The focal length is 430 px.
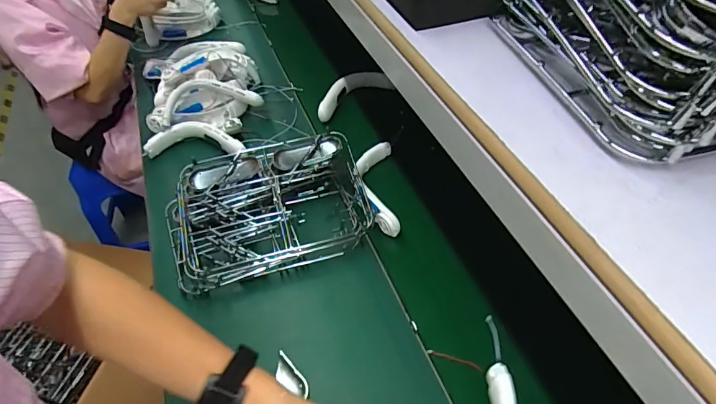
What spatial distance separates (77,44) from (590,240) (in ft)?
3.79

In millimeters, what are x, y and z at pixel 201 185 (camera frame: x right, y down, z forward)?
(-297, -31, 818)

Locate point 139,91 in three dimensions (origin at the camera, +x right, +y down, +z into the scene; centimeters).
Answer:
(-58.7, -29.8, 115.5)

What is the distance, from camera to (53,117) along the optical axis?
116.7cm

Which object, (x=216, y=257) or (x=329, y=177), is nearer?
(x=216, y=257)

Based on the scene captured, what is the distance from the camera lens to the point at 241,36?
1298 millimetres

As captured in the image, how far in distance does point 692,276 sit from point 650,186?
6.6cm

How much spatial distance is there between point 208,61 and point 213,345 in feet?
2.67

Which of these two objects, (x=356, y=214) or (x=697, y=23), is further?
(x=356, y=214)

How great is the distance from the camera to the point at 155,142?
941 mm

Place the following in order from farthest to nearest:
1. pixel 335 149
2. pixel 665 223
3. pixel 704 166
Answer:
pixel 335 149 → pixel 704 166 → pixel 665 223

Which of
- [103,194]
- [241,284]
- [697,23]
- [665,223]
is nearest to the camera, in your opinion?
[697,23]

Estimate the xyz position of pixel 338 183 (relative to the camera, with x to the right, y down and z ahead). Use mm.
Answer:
(-40, -39, 883)

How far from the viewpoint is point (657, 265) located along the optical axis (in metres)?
0.24

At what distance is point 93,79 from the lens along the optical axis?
1.00m

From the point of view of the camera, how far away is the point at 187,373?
373 mm

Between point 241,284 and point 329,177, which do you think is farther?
point 329,177

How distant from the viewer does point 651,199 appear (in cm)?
26.9

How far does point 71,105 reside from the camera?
1176 millimetres

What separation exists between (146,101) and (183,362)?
98.5cm

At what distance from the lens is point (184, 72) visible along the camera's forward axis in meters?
1.02

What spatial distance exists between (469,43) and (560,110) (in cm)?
12.7

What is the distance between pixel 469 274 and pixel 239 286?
1.326ft
